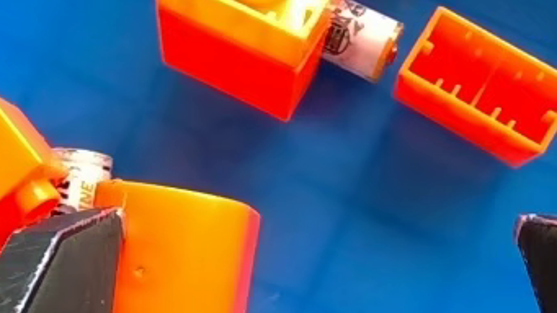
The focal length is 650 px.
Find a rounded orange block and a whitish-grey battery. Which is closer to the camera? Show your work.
Rounded orange block: at (190, 246), depth ≈ 11.7 cm
Whitish-grey battery: at (363, 38), depth ≈ 14.4 cm
Comparison: 11.7 < 14.4
Closer: rounded orange block
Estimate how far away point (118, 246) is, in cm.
10.9
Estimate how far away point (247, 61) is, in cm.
13.7
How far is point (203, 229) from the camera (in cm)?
11.8
